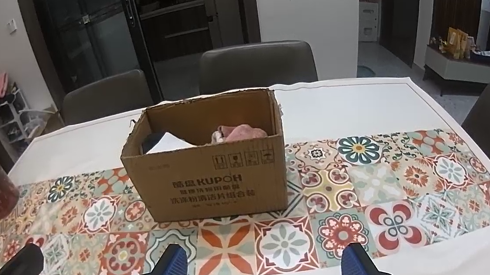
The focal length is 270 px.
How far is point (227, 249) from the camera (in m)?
0.41
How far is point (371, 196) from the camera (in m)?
0.45
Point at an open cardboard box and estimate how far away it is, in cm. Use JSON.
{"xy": [211, 181], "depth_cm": 38.4}
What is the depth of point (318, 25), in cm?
138.4
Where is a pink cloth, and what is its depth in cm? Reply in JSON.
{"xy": [240, 132], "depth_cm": 44.0}
